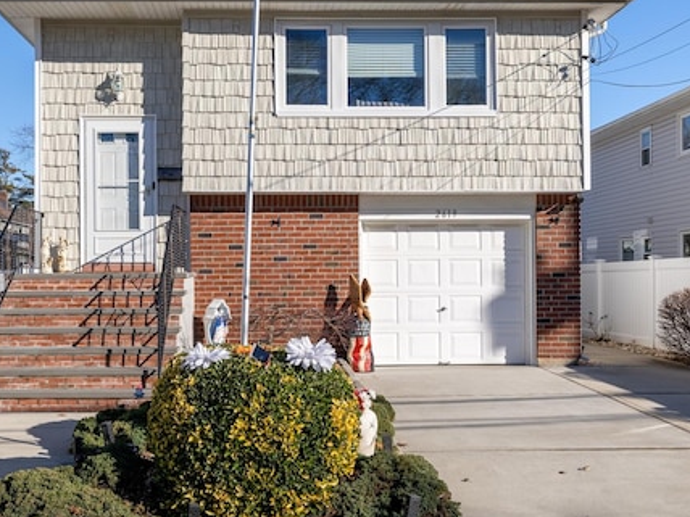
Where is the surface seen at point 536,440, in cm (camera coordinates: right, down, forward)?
(174, 166, 719)

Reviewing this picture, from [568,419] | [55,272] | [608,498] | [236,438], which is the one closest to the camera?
[236,438]

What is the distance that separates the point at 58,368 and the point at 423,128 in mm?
6048

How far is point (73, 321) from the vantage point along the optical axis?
29.9 feet

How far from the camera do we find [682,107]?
1845cm

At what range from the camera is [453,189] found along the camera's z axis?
11.4 meters

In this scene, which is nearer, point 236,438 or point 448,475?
point 236,438

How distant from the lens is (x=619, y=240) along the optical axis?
864 inches

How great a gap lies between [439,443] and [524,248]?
5424 millimetres

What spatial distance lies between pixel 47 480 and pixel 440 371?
7.24 metres

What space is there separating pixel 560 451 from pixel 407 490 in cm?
261

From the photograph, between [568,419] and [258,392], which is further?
[568,419]

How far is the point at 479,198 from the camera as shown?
38.3 feet

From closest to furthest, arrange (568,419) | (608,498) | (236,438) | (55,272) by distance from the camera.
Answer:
1. (236,438)
2. (608,498)
3. (568,419)
4. (55,272)

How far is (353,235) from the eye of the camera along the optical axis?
1143cm

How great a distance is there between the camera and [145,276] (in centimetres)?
998

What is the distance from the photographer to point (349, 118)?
36.7 feet

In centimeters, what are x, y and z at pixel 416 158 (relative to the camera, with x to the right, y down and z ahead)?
(104, -146, 1131)

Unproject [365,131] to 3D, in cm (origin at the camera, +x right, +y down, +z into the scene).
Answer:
(29, -185, 1123)

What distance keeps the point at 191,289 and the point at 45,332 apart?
7.43ft

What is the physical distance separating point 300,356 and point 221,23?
7642 mm

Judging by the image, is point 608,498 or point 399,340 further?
point 399,340

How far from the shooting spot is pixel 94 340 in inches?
347
